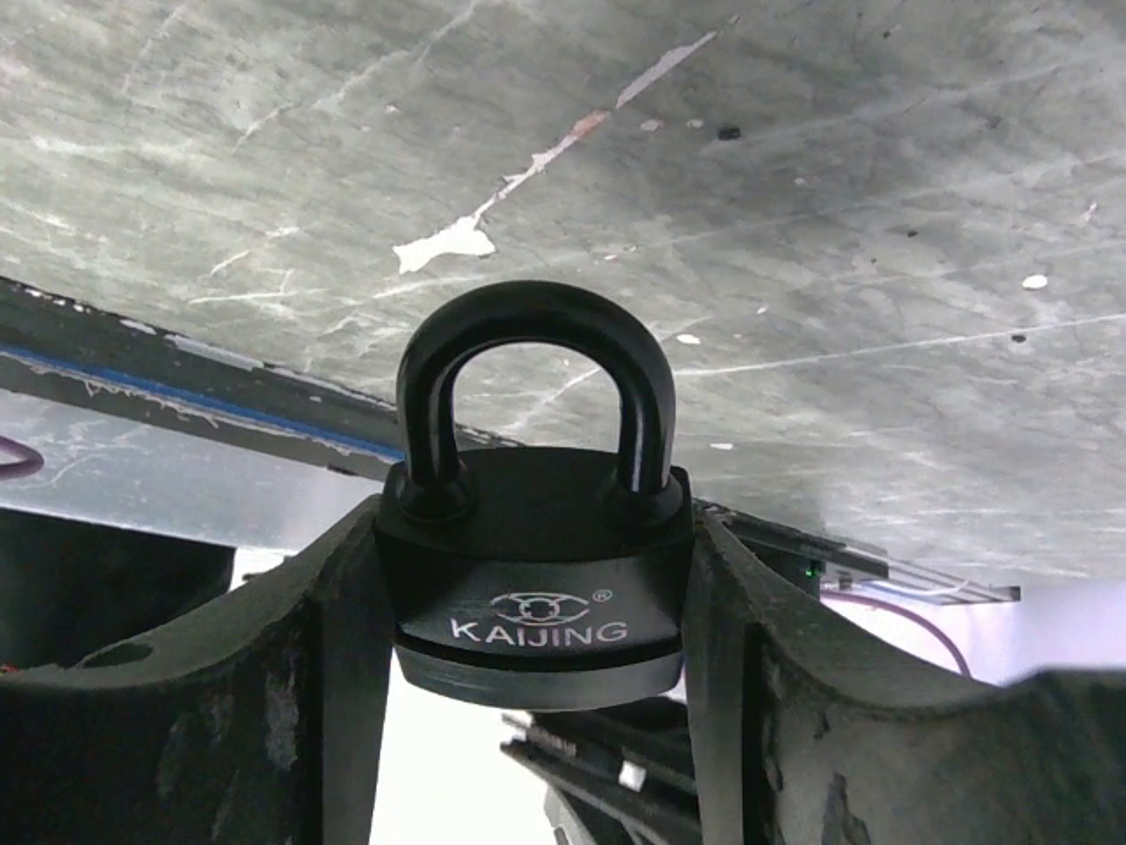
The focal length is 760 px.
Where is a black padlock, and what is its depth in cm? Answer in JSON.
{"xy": [535, 536], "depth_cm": 12.7}
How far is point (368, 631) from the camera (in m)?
0.115
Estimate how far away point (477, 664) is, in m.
0.139
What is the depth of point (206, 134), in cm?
16.5
